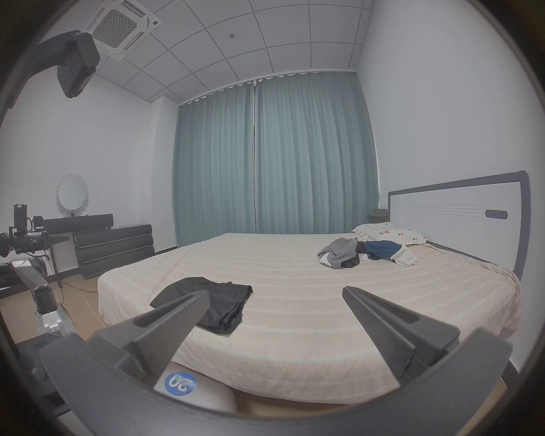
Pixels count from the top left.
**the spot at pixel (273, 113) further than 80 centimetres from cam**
yes

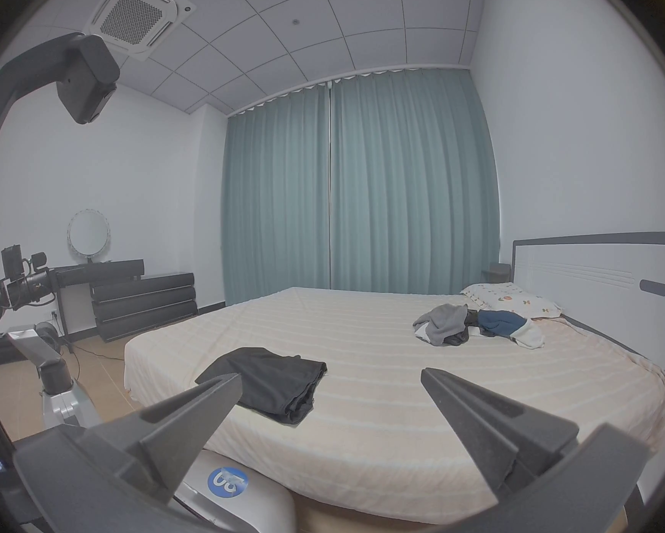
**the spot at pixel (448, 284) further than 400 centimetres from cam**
no

